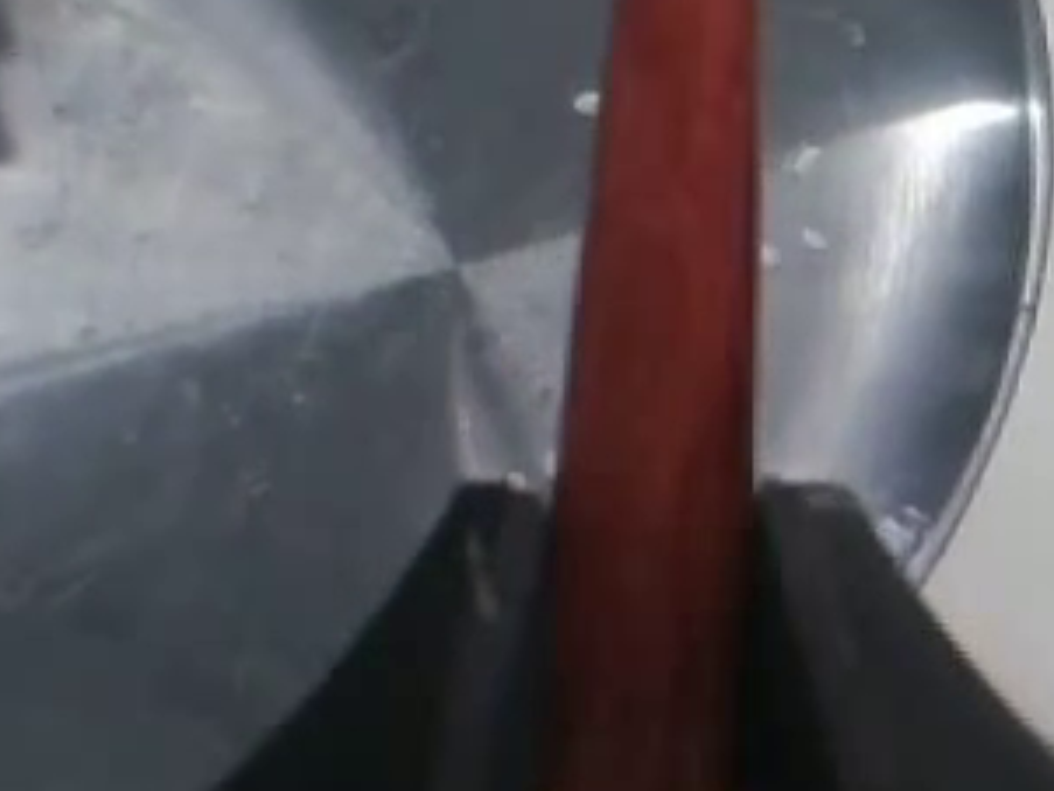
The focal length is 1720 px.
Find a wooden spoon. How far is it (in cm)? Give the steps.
Pixel: (656, 439)
Edge pixels: (595, 144), (759, 156)
Apparent span = √((759 − 595)² + (156 − 144)²) = 164 px
Real span ≈ 1.1 cm
Distance = focal length × real span ÷ apparent span = 1720 × 1.1 ÷ 164 = 11.5 cm
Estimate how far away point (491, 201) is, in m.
0.250
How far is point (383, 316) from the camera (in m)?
0.246
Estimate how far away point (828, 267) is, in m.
0.284
